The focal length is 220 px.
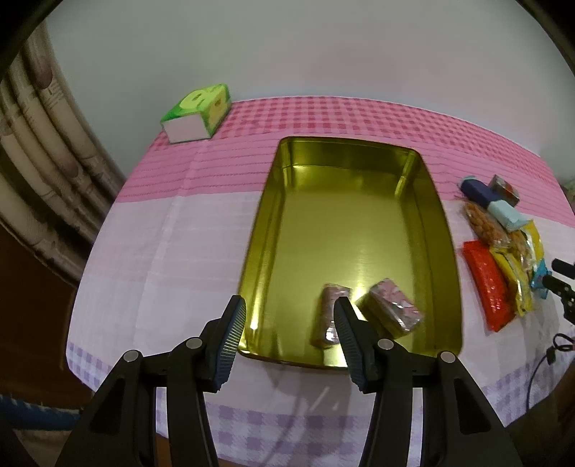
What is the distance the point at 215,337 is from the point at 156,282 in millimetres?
179

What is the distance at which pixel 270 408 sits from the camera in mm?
147

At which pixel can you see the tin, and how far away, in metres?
(359, 151), 0.243 metres

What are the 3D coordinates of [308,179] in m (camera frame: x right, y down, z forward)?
(0.025, -0.080, 0.267)

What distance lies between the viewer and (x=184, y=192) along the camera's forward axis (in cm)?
28.1

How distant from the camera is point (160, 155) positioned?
1.127ft

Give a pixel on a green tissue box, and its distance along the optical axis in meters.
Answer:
[198, 111], 0.299 meters

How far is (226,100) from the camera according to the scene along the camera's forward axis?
37.4 cm

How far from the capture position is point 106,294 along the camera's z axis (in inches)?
8.25

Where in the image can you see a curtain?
(43, 151)

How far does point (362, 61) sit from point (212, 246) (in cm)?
45.2

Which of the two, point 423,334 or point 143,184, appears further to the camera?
point 143,184

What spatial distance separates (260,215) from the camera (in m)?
0.192

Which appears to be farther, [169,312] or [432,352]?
[169,312]

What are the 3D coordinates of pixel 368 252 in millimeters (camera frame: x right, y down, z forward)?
(81, 9, 213)

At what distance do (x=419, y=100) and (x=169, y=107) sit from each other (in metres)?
0.611

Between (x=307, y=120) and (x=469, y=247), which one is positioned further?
(x=307, y=120)

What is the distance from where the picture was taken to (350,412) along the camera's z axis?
0.457 ft

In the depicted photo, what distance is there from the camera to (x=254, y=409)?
147 millimetres

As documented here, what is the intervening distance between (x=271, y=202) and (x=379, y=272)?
12.9 cm
